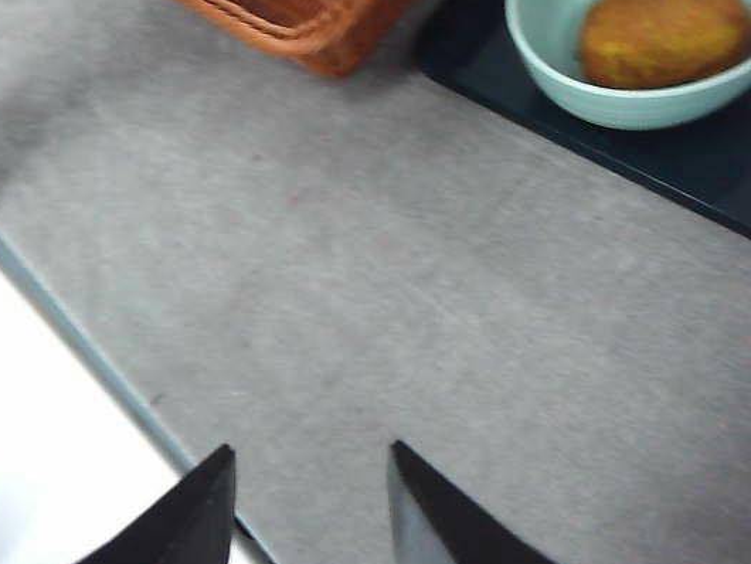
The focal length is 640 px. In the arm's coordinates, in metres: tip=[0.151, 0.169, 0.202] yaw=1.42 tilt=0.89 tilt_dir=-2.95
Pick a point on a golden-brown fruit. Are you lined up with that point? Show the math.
Golden-brown fruit: at (668, 30)
Going straight down, the gripper lands at: (467, 552)
Offset right in the image ≈ 0.115 m
Offset up in the image ≈ 0.204 m
Image right, in the arm's axes = (cos(yaw), sin(yaw)) = (cos(1.42), sin(1.42)) = (0.150, 0.989)
Image up, in the arm's axes = (-sin(yaw), cos(yaw)) = (-0.989, 0.150)
Move = offset right × image right + offset up × image up = 0.115 × (0.150, 0.989) + 0.204 × (-0.989, 0.150) = (-0.185, 0.144) m
Goal = tip + move = (0.151, 0.169) + (-0.185, 0.144) = (-0.034, 0.313) m
Distance to move = √((-0.185)² + 0.144²) = 0.234 m
Lined up (within 0.02 m)? 0.234 ≥ 0.02, so no
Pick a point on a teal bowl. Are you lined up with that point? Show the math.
Teal bowl: at (547, 4)
Going straight down, the gripper lands at: (467, 552)
Offset right in the image ≈ 0.071 m
Offset up in the image ≈ 0.245 m
Image right, in the arm's axes = (cos(yaw), sin(yaw)) = (cos(1.42), sin(1.42)) = (0.150, 0.989)
Image up, in the arm's axes = (-sin(yaw), cos(yaw)) = (-0.989, 0.150)
Move = offset right × image right + offset up × image up = 0.071 × (0.150, 0.989) + 0.245 × (-0.989, 0.150) = (-0.232, 0.107) m
Goal = tip + move = (0.151, 0.169) + (-0.232, 0.107) = (-0.081, 0.276) m
Distance to move = √((-0.232)² + 0.107²) = 0.255 m
Lined up (within 0.02 m)? 0.255 ≥ 0.02, so no
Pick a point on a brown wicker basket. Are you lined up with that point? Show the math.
Brown wicker basket: at (323, 21)
Going straight down, the gripper lands at: (467, 552)
Offset right in the image ≈ -0.034 m
Offset up in the image ≈ 0.247 m
Image right, in the arm's axes = (cos(yaw), sin(yaw)) = (cos(1.42), sin(1.42)) = (0.150, 0.989)
Image up, in the arm's axes = (-sin(yaw), cos(yaw)) = (-0.989, 0.150)
Move = offset right × image right + offset up × image up = -0.034 × (0.150, 0.989) + 0.247 × (-0.989, 0.150) = (-0.249, 0.003) m
Goal = tip + move = (0.151, 0.169) + (-0.249, 0.003) = (-0.098, 0.172) m
Distance to move = √((-0.249)² + 0.003²) = 0.249 m
Lined up (within 0.02 m)? 0.249 ≥ 0.02, so no
